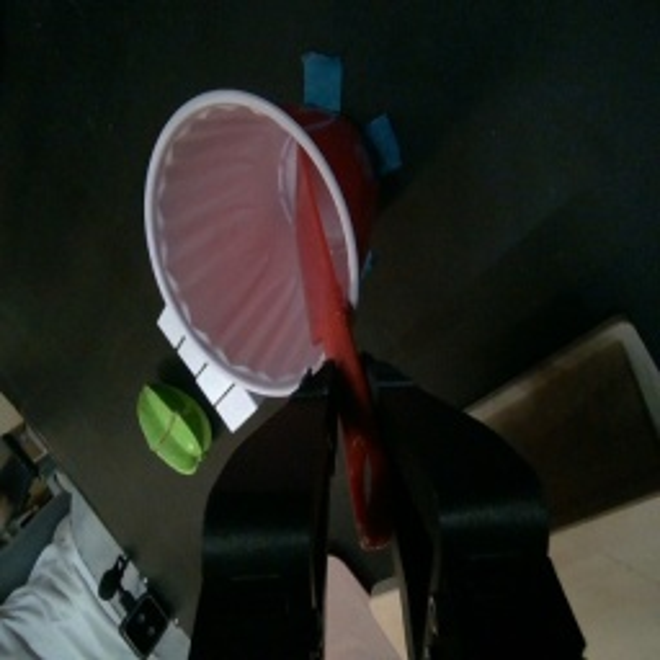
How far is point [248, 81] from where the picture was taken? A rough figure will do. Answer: 9 inches
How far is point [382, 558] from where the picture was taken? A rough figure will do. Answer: 13 inches
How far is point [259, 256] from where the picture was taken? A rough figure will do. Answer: 8 inches
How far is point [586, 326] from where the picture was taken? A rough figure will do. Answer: 8 inches
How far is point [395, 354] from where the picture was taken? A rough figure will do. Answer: 10 inches
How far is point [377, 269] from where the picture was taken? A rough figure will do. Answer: 9 inches
